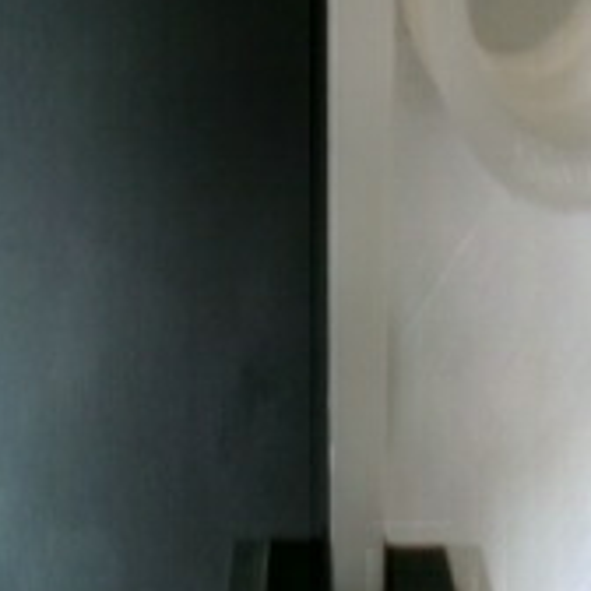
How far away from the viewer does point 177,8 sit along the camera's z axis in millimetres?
87

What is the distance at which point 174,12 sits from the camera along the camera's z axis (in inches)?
3.42

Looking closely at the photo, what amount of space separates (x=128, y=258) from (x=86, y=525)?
3.3 cm

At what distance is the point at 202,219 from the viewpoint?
9.4 cm

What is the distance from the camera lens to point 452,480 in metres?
0.09

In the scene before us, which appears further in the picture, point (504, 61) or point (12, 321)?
point (12, 321)

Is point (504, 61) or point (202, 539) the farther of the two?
point (202, 539)

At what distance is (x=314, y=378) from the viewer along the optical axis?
0.10m

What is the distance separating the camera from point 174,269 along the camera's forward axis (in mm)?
96

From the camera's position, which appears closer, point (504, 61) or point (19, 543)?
point (504, 61)

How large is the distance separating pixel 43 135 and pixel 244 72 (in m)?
0.03

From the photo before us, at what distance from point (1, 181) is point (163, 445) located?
3.7 cm

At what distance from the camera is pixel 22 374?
10.2 cm

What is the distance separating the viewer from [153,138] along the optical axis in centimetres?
9.1

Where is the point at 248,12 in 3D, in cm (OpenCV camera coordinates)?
(-0.7, -2.5, 8.6)

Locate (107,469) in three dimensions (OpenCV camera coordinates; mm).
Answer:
(-35, 18, 105)

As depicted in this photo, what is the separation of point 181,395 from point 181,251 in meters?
0.02

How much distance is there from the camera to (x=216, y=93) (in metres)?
0.09

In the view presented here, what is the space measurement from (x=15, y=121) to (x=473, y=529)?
0.08 m

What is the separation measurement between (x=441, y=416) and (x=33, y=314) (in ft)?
0.23

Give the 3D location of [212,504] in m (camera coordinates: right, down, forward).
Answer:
(-0.016, 0.022, 0.106)
